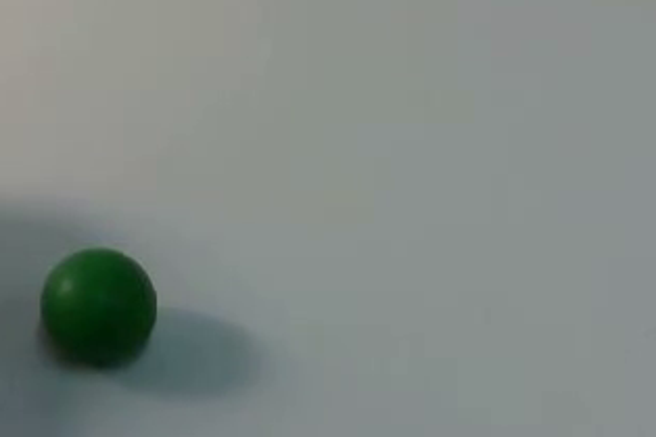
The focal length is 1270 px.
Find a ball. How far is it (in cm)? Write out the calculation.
Pixel: (97, 306)
Edge pixels: (99, 247), (99, 369)
Span in the image = 369 - 247 = 122 px
True span ~ 4.6 cm
Distance from the camera = focal length * true span / span in the image = 1270 * 4.6 / 122 = 47.9 cm
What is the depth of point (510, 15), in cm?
64.7
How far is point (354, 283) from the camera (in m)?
0.518
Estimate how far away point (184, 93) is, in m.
0.603
